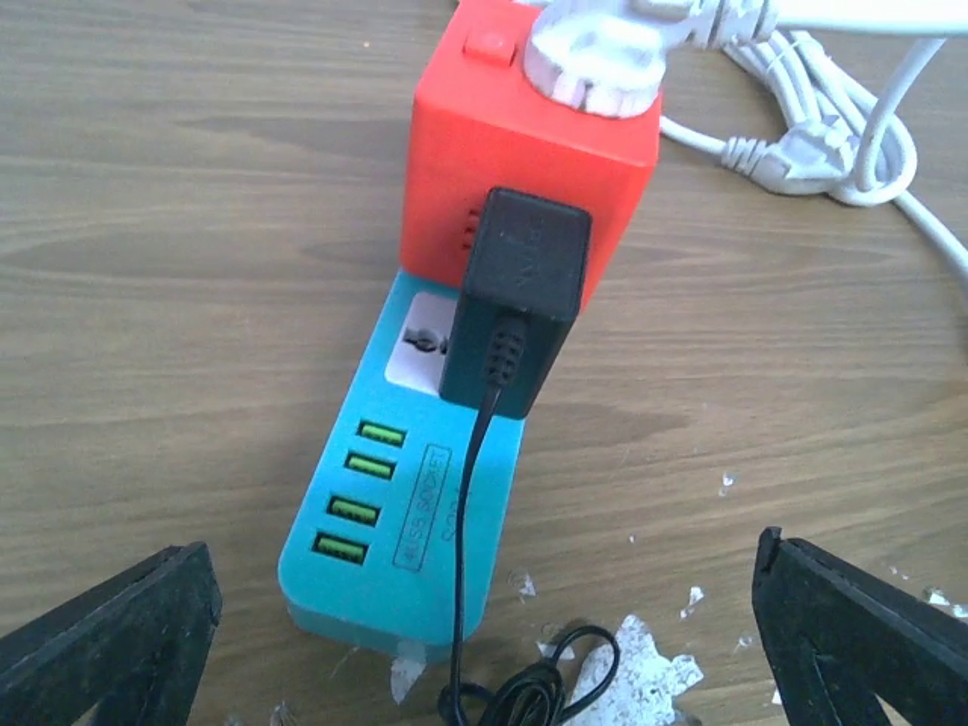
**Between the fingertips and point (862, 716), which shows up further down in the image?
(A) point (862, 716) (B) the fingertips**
A

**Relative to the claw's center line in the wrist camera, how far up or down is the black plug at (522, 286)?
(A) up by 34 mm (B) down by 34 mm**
A

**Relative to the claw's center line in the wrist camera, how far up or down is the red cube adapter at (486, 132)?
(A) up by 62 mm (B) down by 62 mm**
A

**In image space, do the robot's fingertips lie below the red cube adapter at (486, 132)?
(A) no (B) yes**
B

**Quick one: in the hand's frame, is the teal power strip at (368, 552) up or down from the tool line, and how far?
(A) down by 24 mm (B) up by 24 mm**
A

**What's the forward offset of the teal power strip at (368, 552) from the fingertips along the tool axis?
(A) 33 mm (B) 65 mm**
A

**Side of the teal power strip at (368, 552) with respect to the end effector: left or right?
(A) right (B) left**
B

